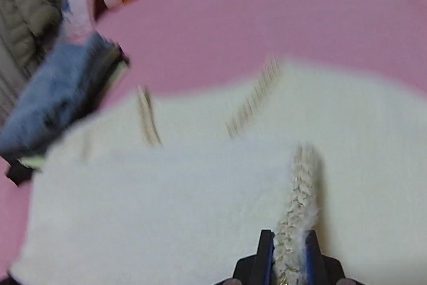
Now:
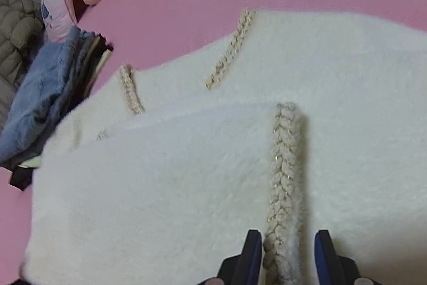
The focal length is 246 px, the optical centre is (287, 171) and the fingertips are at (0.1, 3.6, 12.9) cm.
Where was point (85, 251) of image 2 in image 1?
[85, 260]
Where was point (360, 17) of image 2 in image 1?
[379, 81]
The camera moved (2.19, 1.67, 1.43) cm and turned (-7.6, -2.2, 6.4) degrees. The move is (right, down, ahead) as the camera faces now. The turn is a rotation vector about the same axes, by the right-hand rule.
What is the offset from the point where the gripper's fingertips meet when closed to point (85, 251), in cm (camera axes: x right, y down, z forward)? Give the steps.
In image 1: (85, 260)
Lens distortion: too large to triangulate
Depth by eye: about 17.4 cm
Right of the camera: about -20.2 cm
Down from the camera: about 7.9 cm
Offset = (right, down, depth) - fingertips = (-20.2, 7.9, 17.4) - (0.1, 3.6, 12.9) = (-20.3, 4.3, 4.5) cm
Would the fingertips close on that exact spot? no
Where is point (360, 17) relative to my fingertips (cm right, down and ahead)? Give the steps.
In image 1: (379, 81)
Lens distortion: too large to triangulate
Depth by eye: about 20.2 cm
Right of the camera: about 7.2 cm
Down from the camera: about -15.3 cm
Offset = (right, down, depth) - fingertips = (7.2, -15.3, 20.2) - (0.1, 3.6, 12.9) = (7.1, -18.9, 7.3) cm
Would the fingertips close on that exact spot? no
